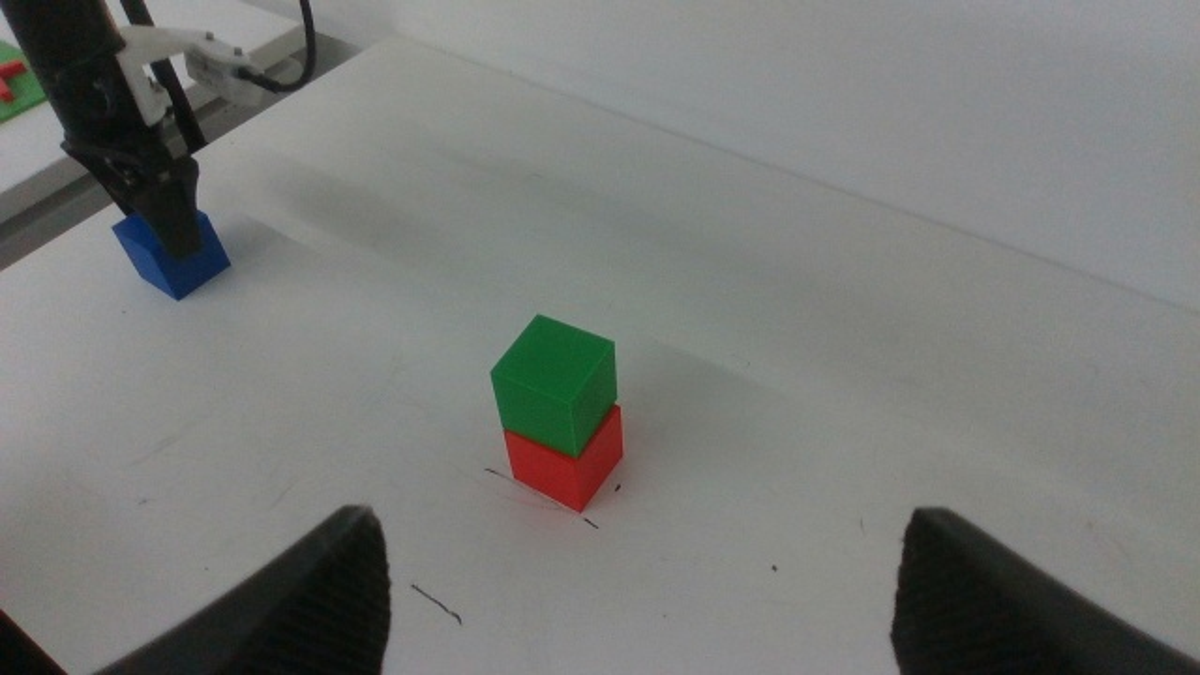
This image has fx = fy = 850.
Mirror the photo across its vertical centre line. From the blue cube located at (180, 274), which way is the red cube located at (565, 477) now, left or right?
left
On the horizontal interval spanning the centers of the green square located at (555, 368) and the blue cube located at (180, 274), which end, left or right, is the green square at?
right
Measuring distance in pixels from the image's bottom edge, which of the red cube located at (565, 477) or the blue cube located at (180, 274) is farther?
the blue cube
